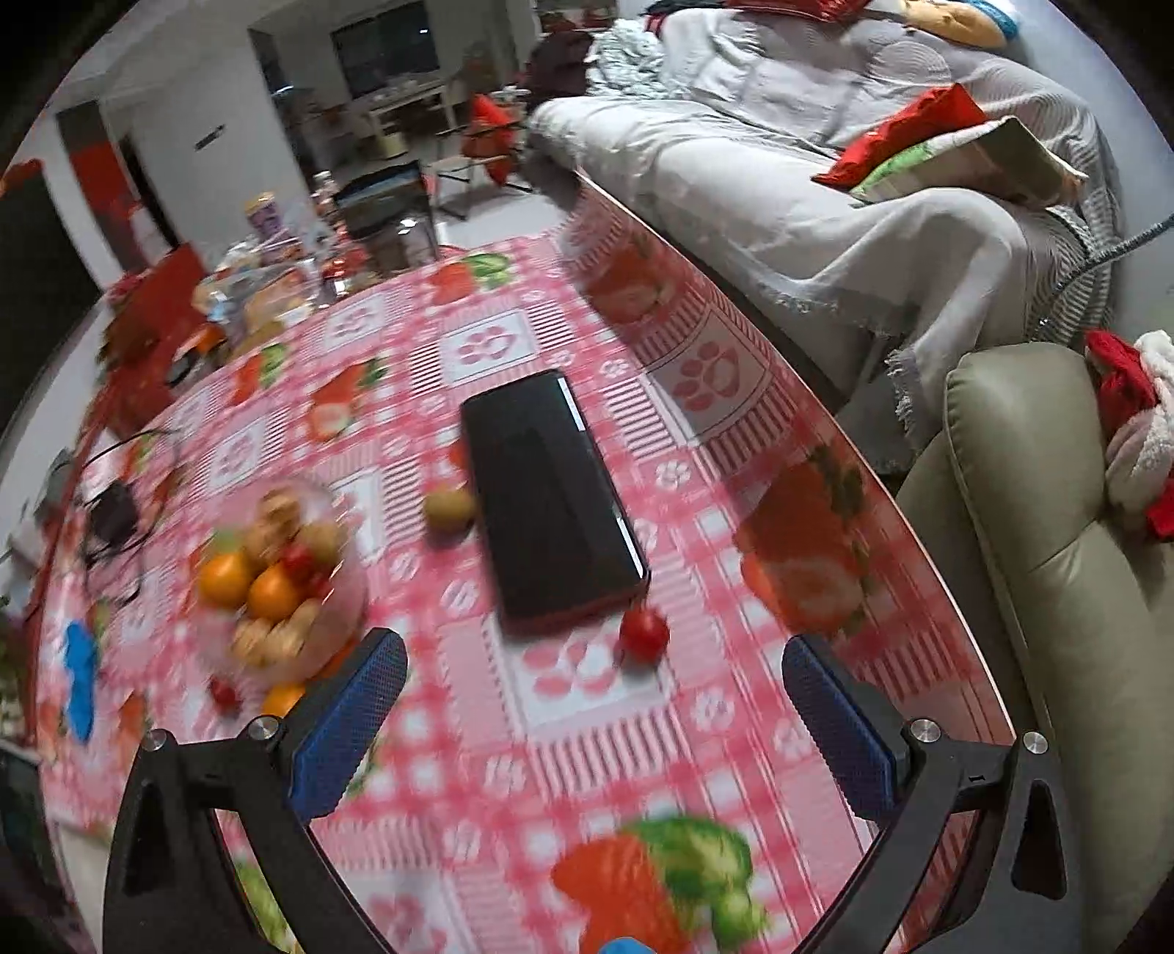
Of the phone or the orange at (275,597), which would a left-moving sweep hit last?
the orange
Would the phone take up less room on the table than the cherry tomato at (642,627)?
no
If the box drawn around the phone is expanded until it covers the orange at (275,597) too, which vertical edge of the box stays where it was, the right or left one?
right
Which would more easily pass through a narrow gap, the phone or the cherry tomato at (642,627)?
the cherry tomato
